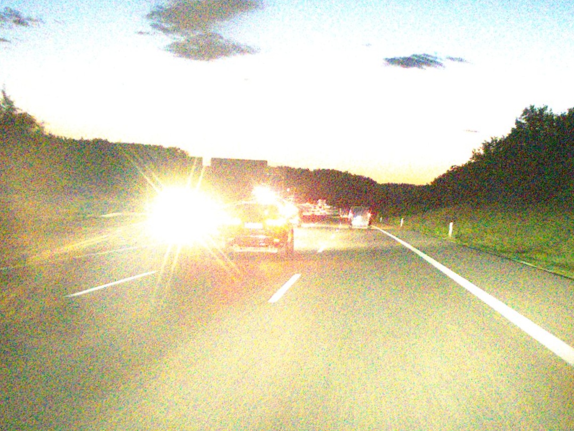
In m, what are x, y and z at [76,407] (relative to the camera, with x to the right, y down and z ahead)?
(-1.62, 1.42, 6.92)

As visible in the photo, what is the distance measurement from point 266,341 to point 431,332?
2.20 metres

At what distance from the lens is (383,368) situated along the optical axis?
27.6 ft

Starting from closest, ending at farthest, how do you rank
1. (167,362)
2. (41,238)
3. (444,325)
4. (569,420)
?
(569,420)
(167,362)
(444,325)
(41,238)

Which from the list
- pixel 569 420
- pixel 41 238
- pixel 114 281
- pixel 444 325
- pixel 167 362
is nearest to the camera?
pixel 569 420

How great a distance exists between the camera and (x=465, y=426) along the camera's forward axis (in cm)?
611

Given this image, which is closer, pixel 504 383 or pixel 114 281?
pixel 504 383

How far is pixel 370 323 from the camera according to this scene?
1198 centimetres

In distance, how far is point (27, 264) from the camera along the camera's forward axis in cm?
2385

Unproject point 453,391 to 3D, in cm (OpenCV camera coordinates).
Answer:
(145, 146, 742)

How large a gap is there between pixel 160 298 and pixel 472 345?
22.1ft

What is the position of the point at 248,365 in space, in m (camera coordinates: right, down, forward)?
(-0.38, 1.43, 8.77)

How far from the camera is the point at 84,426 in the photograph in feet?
20.6

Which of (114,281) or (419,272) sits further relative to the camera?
(419,272)

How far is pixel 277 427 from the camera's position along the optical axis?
6200 mm

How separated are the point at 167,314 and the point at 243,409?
6231 millimetres

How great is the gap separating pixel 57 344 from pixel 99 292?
5.73 meters

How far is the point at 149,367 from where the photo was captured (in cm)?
855

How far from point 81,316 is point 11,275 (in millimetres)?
8057

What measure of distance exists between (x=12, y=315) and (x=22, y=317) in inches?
9.9

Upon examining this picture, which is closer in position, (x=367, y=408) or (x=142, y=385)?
(x=367, y=408)

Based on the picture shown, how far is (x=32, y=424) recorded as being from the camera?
638 cm

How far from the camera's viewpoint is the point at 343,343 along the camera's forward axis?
33.5ft
